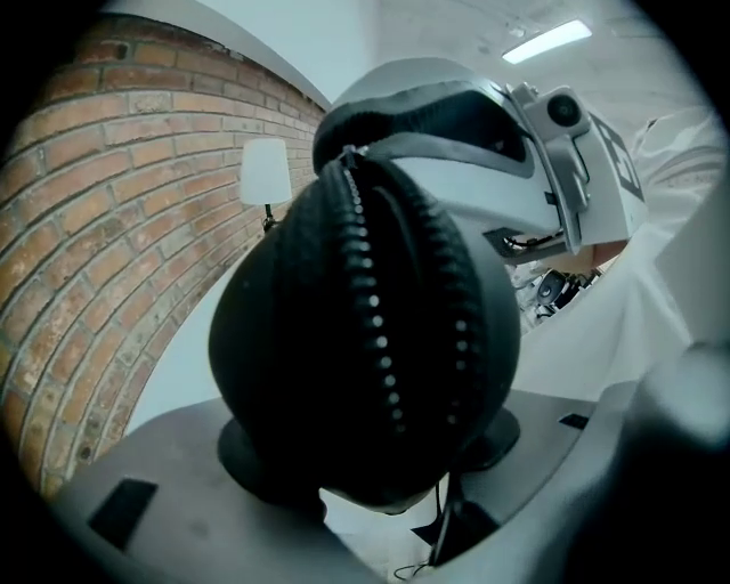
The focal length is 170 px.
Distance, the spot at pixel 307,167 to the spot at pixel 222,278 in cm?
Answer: Somewhere around 99.8 cm.
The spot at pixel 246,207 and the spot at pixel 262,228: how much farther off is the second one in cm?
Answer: The spot at pixel 262,228 sits 15.1 cm further back.
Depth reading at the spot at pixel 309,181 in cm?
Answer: Approximately 112.4 cm.
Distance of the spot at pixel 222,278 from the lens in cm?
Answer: 44.6 cm from the camera.
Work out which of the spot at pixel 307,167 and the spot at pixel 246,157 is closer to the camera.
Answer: The closer one is the spot at pixel 246,157.
